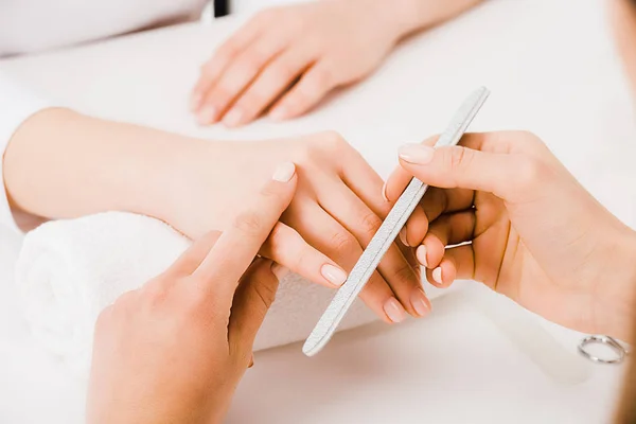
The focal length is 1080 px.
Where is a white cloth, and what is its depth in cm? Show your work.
Pixel: (121, 266)
Opposite edges: (16, 269), (372, 314)
Size in the image = sqrt((372 - 16)^2 + (314 - 269)^2) = 359 px
True size ≈ 24.0 cm
Distance = focal length * true size / size in the image = 1080 * 24.0 / 359 = 72.2 cm
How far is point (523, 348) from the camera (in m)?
0.754
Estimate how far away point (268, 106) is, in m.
0.926
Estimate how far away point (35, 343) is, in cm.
75.2
